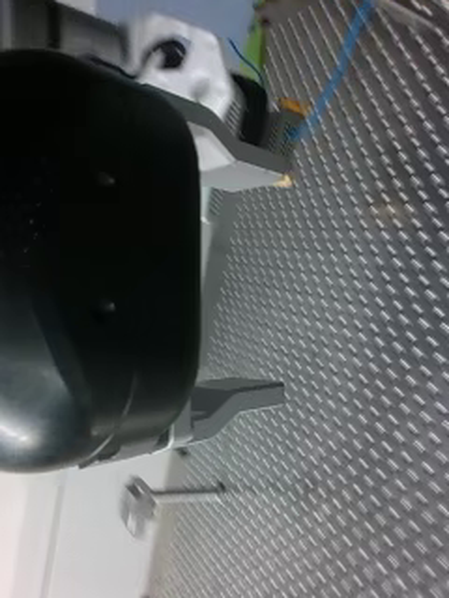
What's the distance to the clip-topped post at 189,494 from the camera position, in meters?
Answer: Roughly 0.593 meters from the viewpoint.
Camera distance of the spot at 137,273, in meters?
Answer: I'd estimate 0.088 meters.
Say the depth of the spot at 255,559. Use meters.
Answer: Roughly 0.528 meters from the viewpoint.
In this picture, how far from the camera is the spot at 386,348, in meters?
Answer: Approximately 0.416 meters.
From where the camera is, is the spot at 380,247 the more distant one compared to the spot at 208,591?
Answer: nope
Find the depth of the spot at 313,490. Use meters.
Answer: Close to 0.467 meters.
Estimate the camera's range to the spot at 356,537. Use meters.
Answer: The spot at 356,537 sits about 0.412 meters away.
